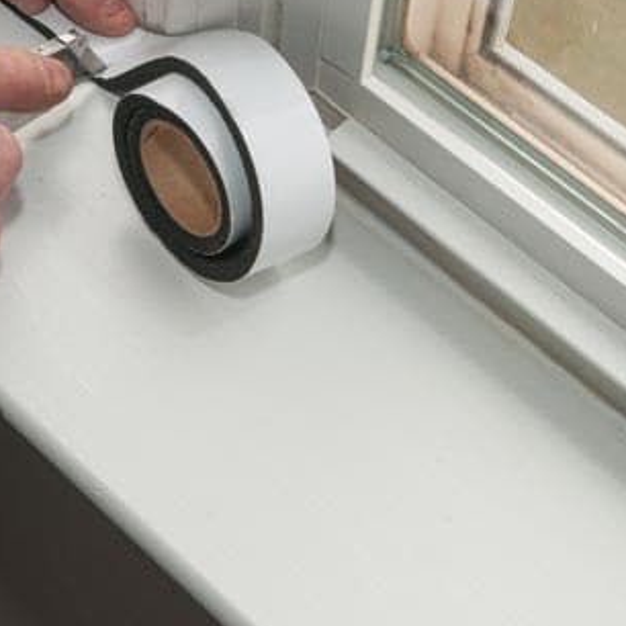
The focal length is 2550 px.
Kindly provide the distance between the cardboard tube core at pixel (181, 176) and the adhesive foam tape at pixel (215, 146).
30mm.
